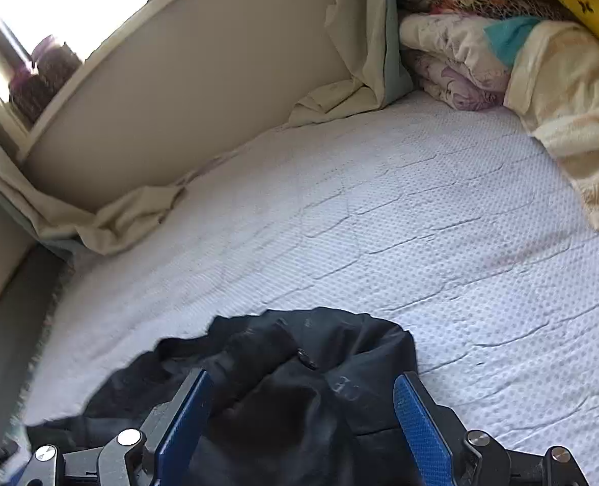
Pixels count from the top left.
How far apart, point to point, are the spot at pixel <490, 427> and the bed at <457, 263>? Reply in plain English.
The segment joining the spot at pixel <490, 427> and the bed at <457, 263> has a length of 0.158 m.
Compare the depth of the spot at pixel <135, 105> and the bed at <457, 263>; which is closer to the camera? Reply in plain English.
In the comparison between the spot at pixel <135, 105> and the bed at <457, 263>, the closer to the camera is the bed at <457, 263>.
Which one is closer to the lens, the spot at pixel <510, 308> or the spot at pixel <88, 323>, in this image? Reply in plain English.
Comparing the spot at pixel <510, 308> and the spot at pixel <88, 323>, the smaller distance from the camera belongs to the spot at pixel <510, 308>.
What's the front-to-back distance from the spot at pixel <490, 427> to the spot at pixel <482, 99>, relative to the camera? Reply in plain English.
From the camera, the spot at pixel <482, 99> is more distant than the spot at pixel <490, 427> by 0.278 m.
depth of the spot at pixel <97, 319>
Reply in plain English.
Relative to the camera, the spot at pixel <97, 319> sits at a depth of 0.621 m.
